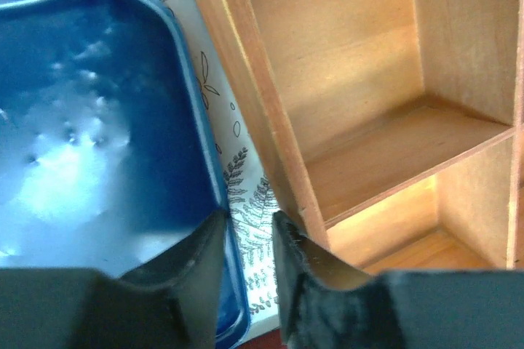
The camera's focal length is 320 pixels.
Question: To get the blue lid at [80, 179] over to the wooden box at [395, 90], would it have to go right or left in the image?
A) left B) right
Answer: B) right

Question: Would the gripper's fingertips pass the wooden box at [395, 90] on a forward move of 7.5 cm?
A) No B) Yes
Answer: B) Yes

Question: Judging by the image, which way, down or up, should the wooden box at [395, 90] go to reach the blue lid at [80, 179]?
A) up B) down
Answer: B) down

